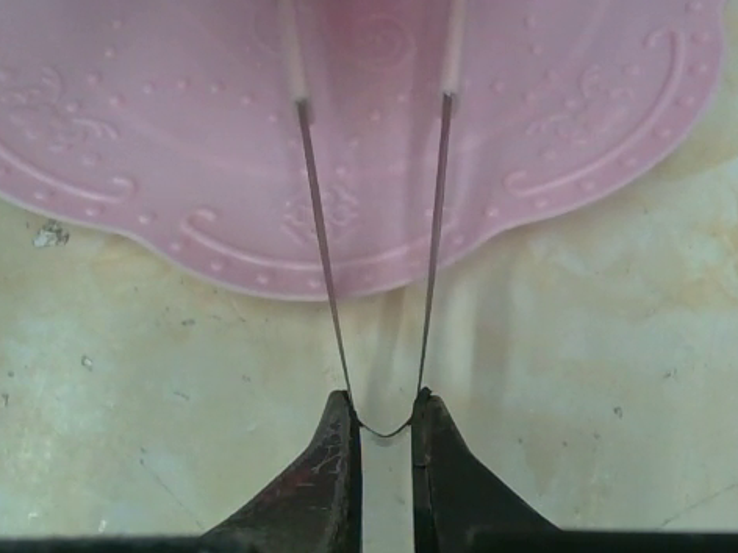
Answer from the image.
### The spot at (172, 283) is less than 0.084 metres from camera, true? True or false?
false

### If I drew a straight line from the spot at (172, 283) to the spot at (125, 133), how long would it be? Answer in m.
0.046 metres

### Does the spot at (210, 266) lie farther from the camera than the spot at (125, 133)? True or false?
false

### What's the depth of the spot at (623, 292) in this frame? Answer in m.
0.183 metres

